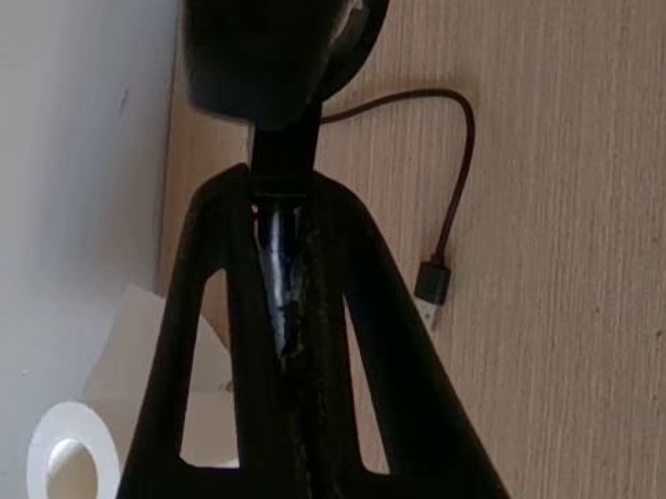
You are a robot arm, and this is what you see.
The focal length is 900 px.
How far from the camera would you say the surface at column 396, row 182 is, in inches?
17in
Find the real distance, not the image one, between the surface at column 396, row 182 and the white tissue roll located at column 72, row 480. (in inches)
8in
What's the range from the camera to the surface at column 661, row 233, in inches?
14in
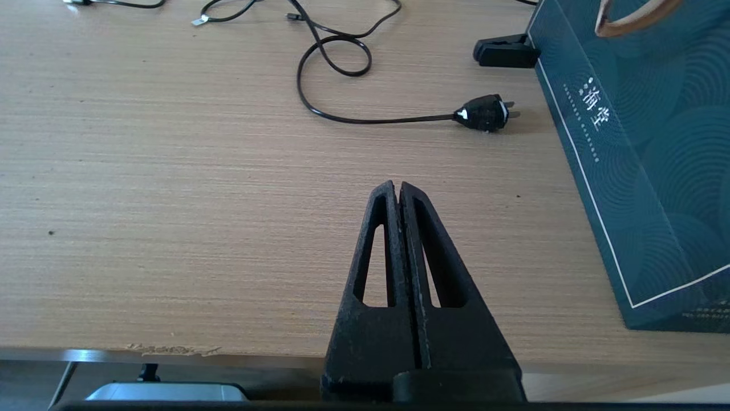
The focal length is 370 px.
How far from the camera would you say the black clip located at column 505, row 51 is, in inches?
14in
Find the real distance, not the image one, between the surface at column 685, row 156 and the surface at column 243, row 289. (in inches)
11in
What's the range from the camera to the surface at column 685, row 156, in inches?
8in
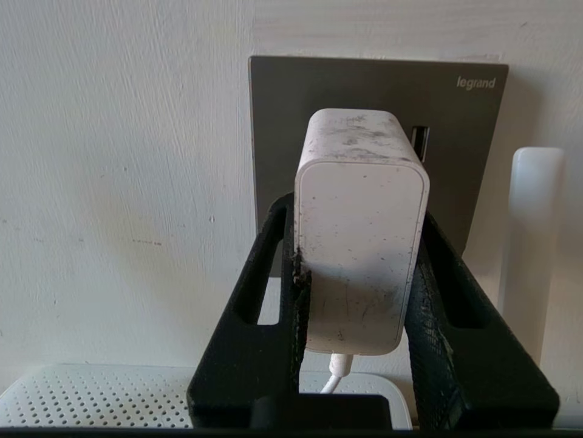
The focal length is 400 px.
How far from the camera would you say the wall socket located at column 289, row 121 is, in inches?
6in
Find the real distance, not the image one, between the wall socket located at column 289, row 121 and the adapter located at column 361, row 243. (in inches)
3in
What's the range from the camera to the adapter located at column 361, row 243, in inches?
4in
